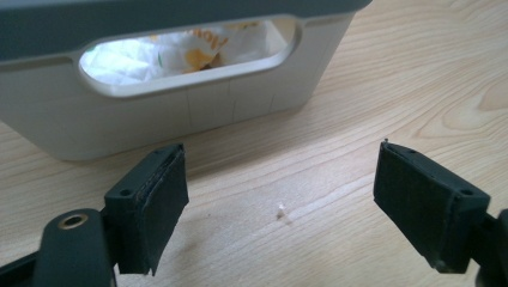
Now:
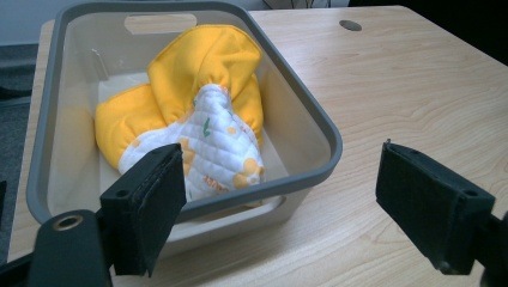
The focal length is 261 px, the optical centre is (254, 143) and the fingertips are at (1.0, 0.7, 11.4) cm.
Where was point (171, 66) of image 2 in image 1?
out of view
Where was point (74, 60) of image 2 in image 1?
out of view
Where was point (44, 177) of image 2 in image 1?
out of view
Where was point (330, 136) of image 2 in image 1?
out of view
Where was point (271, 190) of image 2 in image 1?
[279, 7]
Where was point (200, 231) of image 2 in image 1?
[173, 85]
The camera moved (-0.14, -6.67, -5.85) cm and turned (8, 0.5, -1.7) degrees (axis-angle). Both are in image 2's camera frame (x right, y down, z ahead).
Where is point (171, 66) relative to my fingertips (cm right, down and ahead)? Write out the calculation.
Match in image 1: out of view, so can't triangulate
Estimated depth ≈ 24.9 cm
Right of the camera = (x − centre x) × depth / focal length = (171 − 254) × 24.9 / 261 = -7.9 cm
Down from the camera = (y − centre y) × depth / focal length = (66 − 143) × 24.9 / 261 = -7.3 cm
Offset = (right, down, depth) − fingertips = (-7.9, -7.3, 24.9) − (1.0, 0.7, 11.4) = (-8.9, -8.0, 13.5) cm
Is that point where the fingertips would close? no
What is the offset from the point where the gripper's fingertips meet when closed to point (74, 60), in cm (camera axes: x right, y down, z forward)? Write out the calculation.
Match in image 1: out of view, so can't triangulate
Estimated depth ≈ 25.3 cm
Right of the camera ≈ -17.6 cm
Down from the camera ≈ -8.2 cm
Offset = (right, down, depth) − fingertips = (-17.6, -8.2, 25.3) − (1.0, 0.7, 11.4) = (-18.6, -8.9, 13.9) cm
Is that point where the fingertips would close? no
